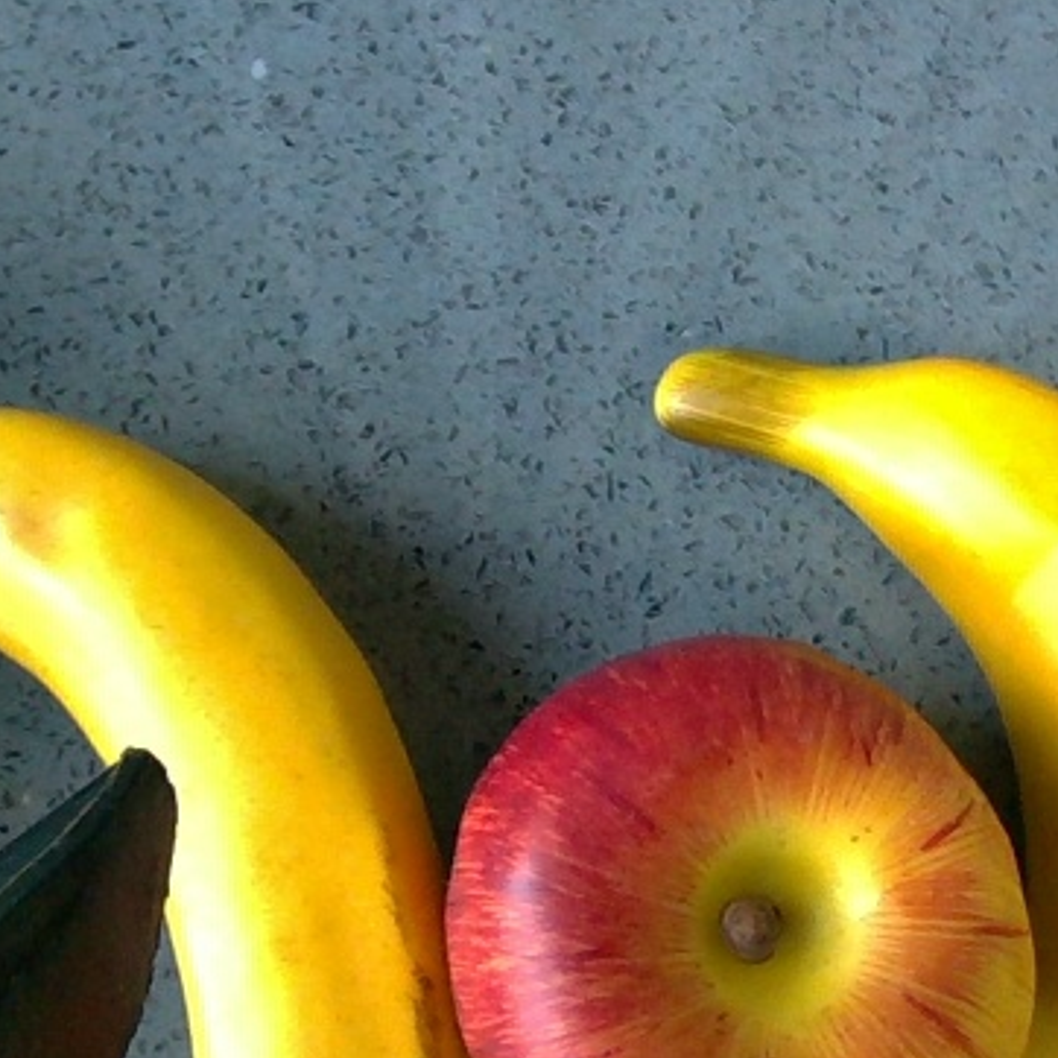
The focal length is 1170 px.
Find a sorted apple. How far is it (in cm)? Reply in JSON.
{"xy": [743, 942], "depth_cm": 13.0}
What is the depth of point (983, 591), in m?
0.179
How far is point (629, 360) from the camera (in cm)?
20.8
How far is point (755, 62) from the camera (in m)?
0.222
